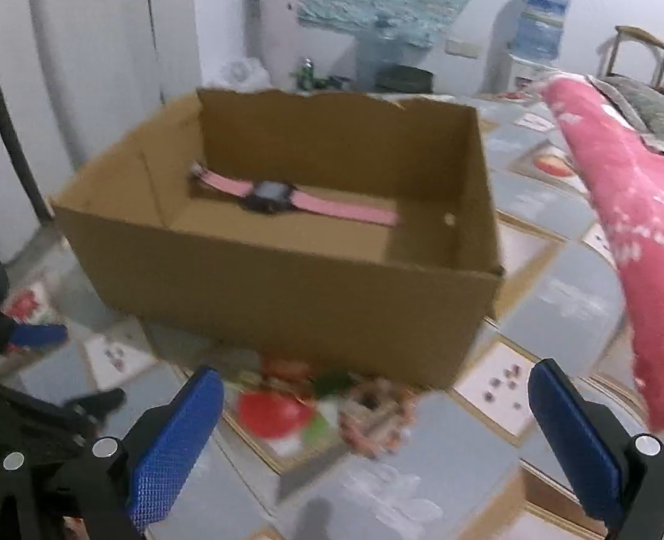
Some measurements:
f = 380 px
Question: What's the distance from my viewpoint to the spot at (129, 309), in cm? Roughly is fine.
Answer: Maybe 29 cm.

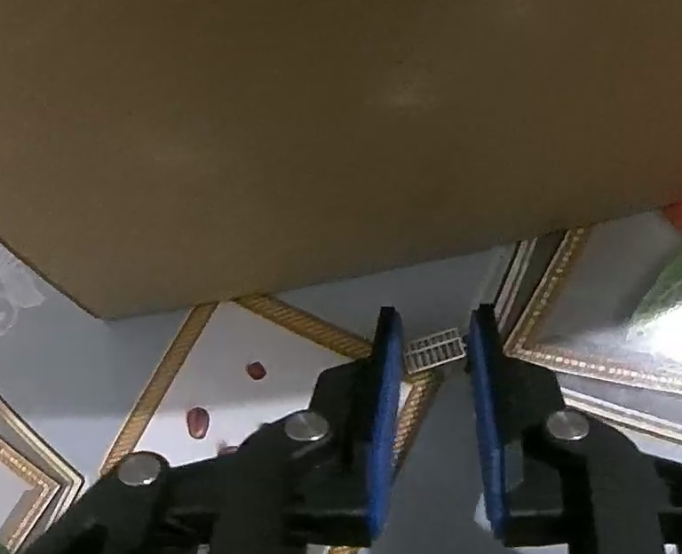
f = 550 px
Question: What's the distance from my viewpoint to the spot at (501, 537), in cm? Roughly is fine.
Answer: Maybe 7 cm.

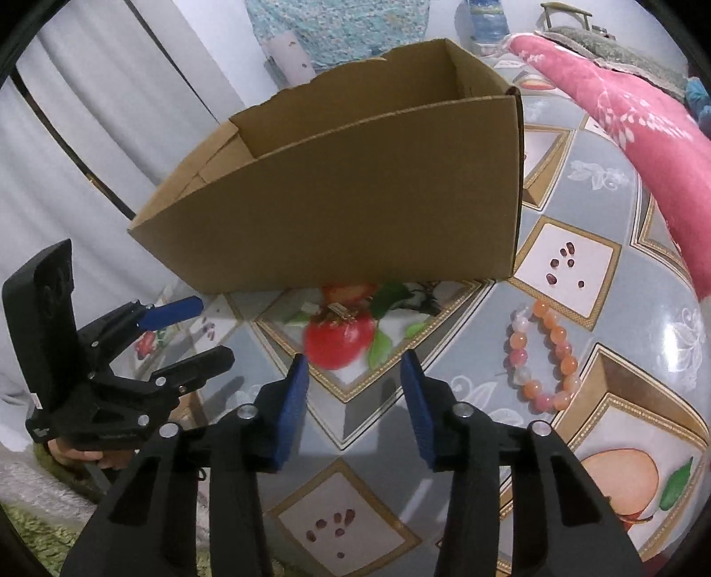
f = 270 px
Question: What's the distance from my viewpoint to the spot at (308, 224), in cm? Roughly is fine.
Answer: Maybe 14 cm.

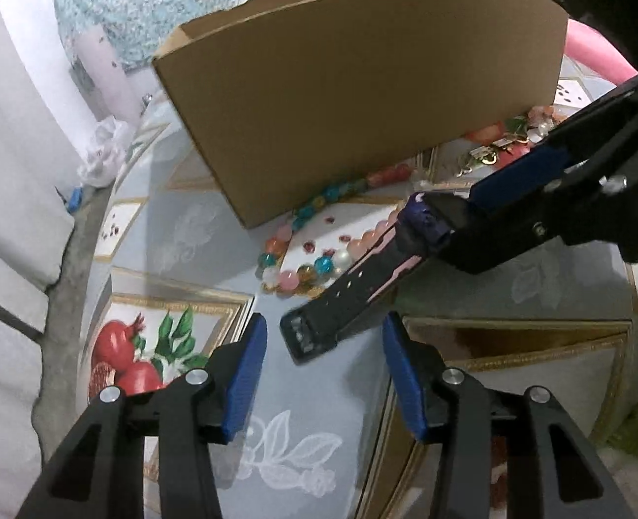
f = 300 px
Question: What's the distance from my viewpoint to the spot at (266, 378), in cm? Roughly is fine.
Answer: Maybe 13 cm.

